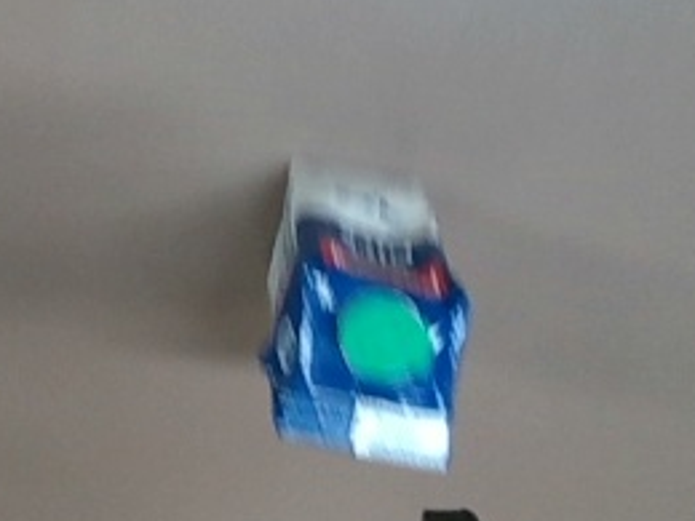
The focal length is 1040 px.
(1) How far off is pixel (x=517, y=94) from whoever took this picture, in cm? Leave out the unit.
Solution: 60.4
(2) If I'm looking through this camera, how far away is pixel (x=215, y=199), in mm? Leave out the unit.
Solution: 599
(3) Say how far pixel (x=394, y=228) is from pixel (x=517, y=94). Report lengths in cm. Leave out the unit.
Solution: 12.2
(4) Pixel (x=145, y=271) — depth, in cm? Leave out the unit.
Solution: 60.4
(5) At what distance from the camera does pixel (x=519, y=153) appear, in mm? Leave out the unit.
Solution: 613
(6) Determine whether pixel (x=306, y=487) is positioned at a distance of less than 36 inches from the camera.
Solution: yep
